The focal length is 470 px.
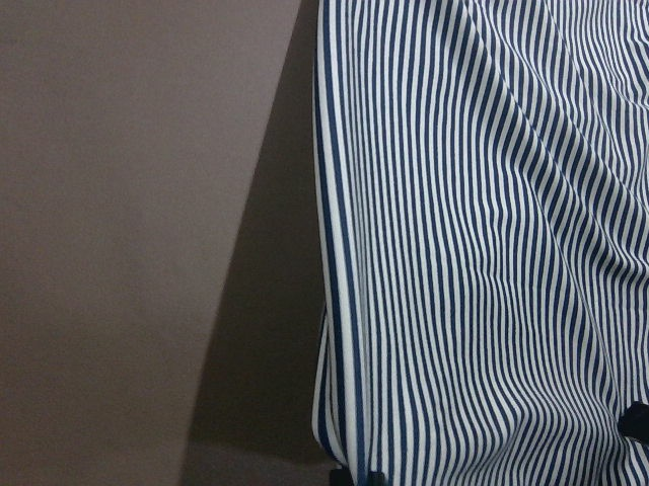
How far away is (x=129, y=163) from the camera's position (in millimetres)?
195

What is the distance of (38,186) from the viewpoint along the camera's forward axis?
18.0 cm

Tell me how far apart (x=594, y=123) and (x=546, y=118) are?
47 millimetres

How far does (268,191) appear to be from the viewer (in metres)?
0.219

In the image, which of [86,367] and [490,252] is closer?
[86,367]

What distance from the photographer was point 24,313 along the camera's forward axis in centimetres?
17.0

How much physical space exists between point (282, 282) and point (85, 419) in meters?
0.093

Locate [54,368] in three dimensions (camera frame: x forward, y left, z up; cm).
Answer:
(17.1, 9.8, -4.5)

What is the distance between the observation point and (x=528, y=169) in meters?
0.303

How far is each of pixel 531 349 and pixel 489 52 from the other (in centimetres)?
18.6

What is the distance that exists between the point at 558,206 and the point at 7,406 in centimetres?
31.1

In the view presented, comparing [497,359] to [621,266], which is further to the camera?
[621,266]

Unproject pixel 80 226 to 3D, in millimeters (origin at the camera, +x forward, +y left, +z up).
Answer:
(183, 95, 8)

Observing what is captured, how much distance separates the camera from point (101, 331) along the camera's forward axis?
7.08 inches

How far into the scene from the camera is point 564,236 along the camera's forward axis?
1.008ft

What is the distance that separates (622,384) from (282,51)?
0.289 m

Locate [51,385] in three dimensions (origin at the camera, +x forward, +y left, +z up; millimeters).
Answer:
(170, 99, -50)

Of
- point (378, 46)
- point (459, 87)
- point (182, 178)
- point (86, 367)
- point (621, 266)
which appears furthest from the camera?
point (621, 266)

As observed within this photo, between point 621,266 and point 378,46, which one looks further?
point 621,266

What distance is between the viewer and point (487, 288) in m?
0.276

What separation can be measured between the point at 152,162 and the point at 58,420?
4.15 inches

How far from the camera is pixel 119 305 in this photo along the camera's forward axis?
0.184 m

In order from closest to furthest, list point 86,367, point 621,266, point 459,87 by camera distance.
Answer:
1. point 86,367
2. point 459,87
3. point 621,266
